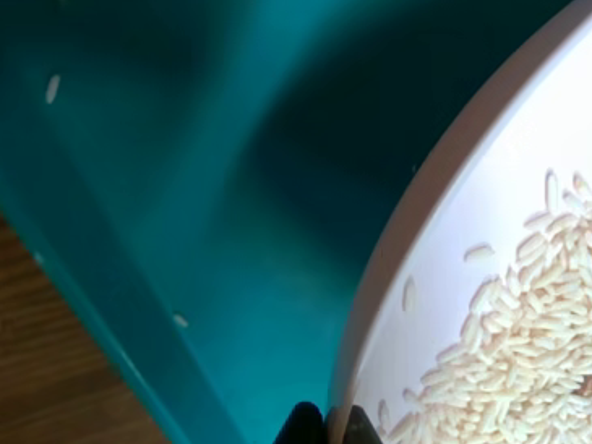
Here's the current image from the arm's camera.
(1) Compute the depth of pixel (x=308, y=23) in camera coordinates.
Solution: 0.132 m
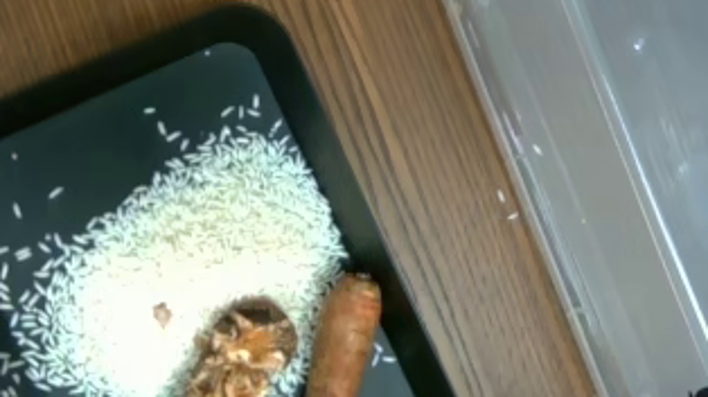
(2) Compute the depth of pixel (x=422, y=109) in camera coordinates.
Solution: 0.359 m
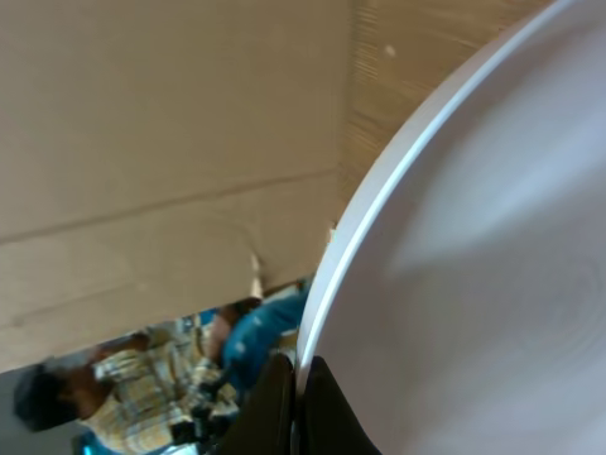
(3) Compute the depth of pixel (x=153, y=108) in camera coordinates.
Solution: 0.337 m
